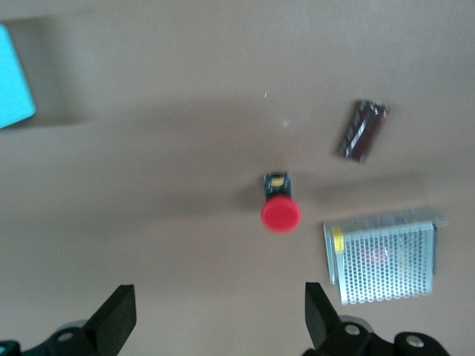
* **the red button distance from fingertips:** 13.7 cm
